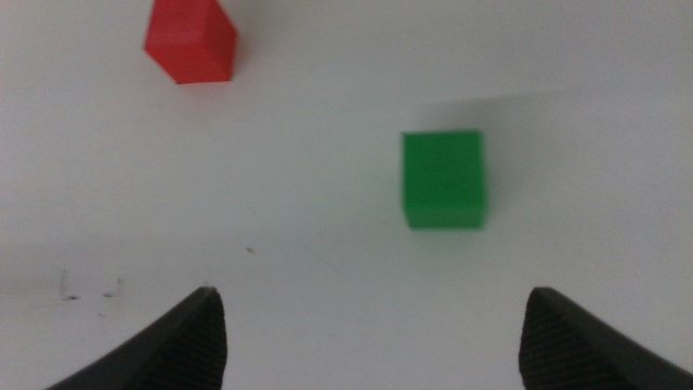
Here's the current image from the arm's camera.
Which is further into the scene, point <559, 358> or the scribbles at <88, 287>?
scribbles at <88, 287>
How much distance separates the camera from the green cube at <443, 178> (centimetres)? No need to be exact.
30
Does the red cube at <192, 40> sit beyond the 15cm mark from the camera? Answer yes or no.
Yes
